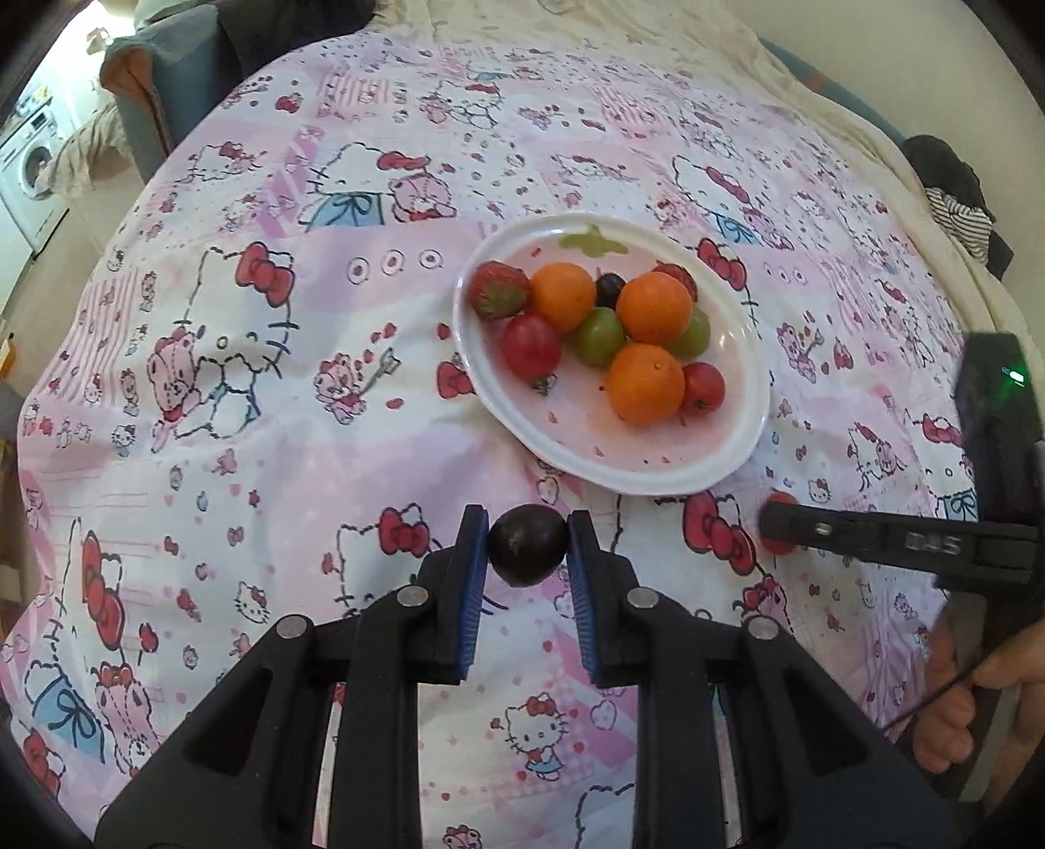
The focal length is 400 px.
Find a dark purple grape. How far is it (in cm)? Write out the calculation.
Pixel: (527, 545)
Edges: (498, 573), (558, 513)
Span in pixels = sqrt((558 - 498)^2 + (573 - 513)^2) = 85 px
Real span: about 2.5 cm
Depth = focal length * real span / span in pixels = 400 * 2.5 / 85 = 11.8 cm
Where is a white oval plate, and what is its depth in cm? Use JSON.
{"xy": [752, 367], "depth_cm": 23.3}
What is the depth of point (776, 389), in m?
0.239
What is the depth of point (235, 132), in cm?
21.3
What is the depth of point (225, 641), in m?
0.119
